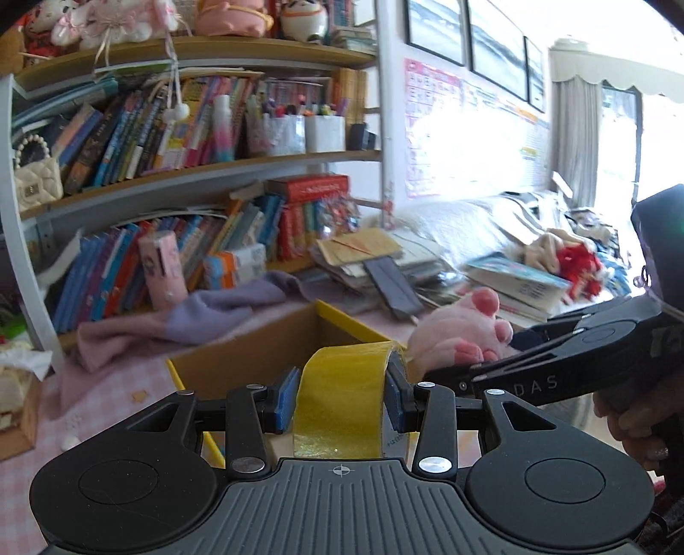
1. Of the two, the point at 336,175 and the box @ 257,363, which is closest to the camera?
The box @ 257,363 is nearer.
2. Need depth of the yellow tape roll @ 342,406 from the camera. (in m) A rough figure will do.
I'd say 0.12 m.
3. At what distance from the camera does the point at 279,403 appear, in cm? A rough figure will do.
I'd say 10 cm.
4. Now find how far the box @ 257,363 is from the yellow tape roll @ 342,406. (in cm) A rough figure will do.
Roughly 34 cm.
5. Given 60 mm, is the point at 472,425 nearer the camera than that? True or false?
false
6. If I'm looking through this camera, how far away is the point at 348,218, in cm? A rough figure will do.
Roughly 90 cm from the viewpoint.
